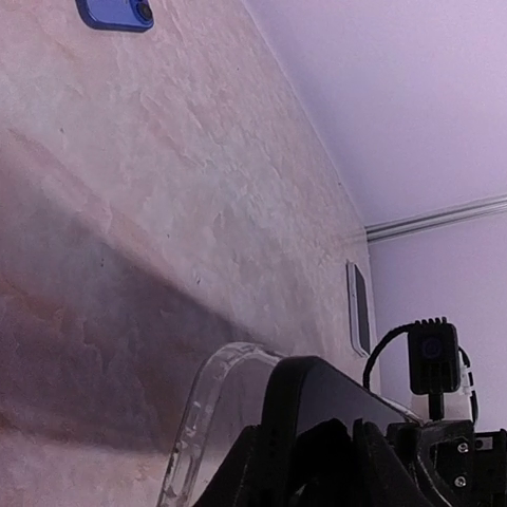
### If the end effector should aim straight at the blue phone at (x=102, y=15), what in-plane move is needed? Roughly is fine.
left by 122mm; up by 142mm

### if the hand moves 70mm straight ahead, does it still fall short of the blue phone at (x=102, y=15)
(Y/N)
Y

